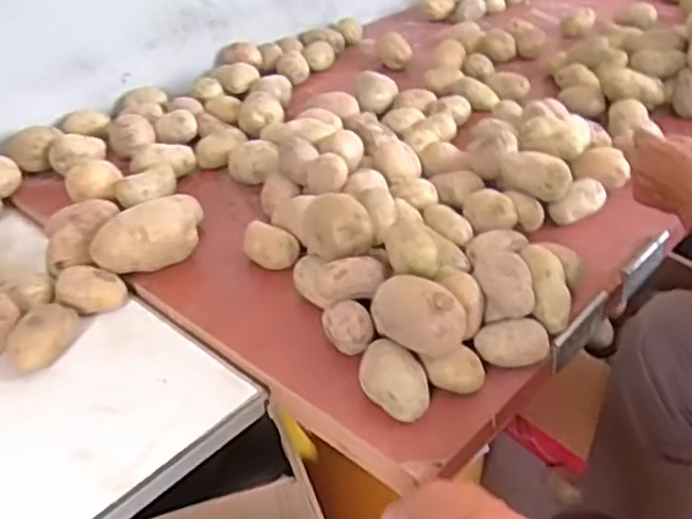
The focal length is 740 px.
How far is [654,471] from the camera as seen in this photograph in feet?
2.336

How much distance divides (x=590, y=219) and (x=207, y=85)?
597 mm

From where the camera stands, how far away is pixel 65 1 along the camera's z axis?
1.037m

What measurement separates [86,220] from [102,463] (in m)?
0.296

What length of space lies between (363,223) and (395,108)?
1.281ft

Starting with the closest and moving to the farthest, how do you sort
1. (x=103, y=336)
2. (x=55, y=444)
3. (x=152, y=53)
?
(x=55, y=444) → (x=103, y=336) → (x=152, y=53)

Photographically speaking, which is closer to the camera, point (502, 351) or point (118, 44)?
point (502, 351)

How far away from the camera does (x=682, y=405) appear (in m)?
0.644

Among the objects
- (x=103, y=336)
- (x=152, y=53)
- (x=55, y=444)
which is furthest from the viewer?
(x=152, y=53)

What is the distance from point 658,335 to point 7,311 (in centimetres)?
61.8

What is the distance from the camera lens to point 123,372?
2.387ft

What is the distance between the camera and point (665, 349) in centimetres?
63.3

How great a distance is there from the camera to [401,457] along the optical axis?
612 millimetres

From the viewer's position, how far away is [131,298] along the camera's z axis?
806mm

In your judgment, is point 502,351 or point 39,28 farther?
point 39,28

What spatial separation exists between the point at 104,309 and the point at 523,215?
0.468m

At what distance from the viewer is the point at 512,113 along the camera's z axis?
1.011m

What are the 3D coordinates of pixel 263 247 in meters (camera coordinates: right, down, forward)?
(-0.089, -0.014, 0.804)

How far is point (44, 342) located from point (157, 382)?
0.382ft

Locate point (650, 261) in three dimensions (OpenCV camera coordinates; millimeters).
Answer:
(341, 3, 808)

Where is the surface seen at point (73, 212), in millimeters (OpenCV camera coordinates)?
(-306, -53, 845)

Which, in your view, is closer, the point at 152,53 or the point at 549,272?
the point at 549,272

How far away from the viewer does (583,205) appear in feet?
2.815
